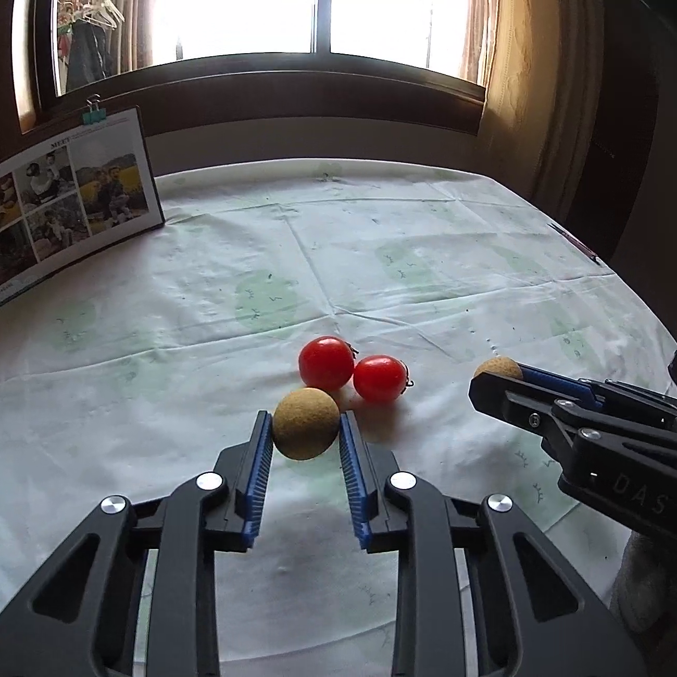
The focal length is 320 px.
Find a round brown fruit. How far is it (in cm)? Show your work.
Pixel: (305, 431)
Edges: (306, 387), (306, 460)
Span in pixels = 460 - 387 = 73 px
Actual span ~ 2.8 cm
Depth = focal length * actual span / span in pixels = 320 * 2.8 / 73 = 12.3 cm
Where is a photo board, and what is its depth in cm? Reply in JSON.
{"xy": [41, 214], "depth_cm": 22.4}
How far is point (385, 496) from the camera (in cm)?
7.7
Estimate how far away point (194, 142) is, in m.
0.558
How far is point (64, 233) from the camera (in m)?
0.248
